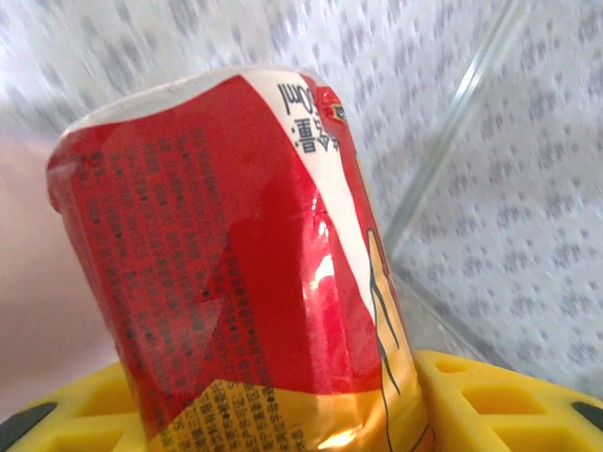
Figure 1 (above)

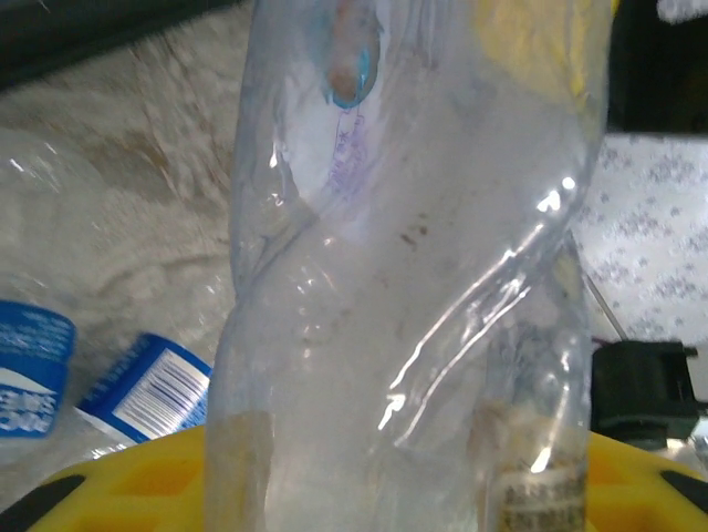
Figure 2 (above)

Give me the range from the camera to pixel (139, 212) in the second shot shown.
Estimated at 25.8 cm.
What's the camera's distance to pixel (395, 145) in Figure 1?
The camera is 70.3 cm from pixel (395, 145) in Figure 1.
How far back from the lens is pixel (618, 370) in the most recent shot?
About 36.4 cm from the camera.
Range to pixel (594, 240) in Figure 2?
Pixel (594, 240) in Figure 2 sits about 64.6 cm away.
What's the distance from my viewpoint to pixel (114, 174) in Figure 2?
I'd say 25.5 cm.
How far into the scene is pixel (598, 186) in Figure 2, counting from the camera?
It's roughly 60.0 cm from the lens.
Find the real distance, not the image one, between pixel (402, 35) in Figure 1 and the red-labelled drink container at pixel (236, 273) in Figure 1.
Estimated: 59.1 cm.
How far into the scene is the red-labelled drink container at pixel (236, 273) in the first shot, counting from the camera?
I'd say 5.6 cm.
